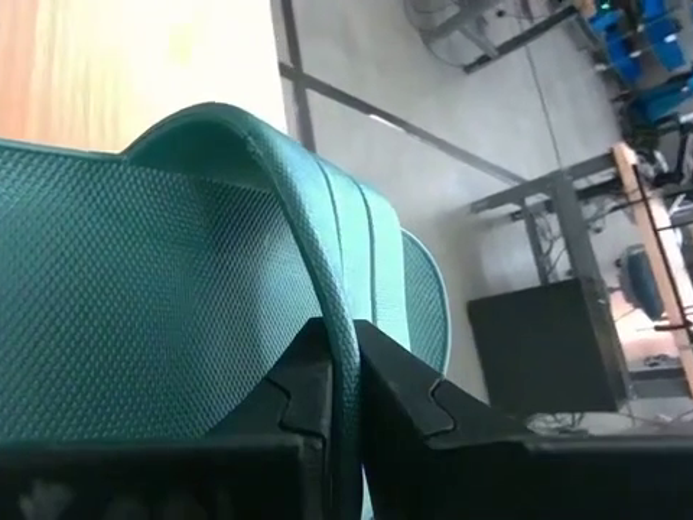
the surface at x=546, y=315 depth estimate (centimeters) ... 221
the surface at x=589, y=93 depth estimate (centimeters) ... 551
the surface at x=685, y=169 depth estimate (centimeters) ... 267
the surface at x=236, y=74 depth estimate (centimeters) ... 26
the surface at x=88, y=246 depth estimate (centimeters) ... 11
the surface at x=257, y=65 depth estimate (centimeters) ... 28
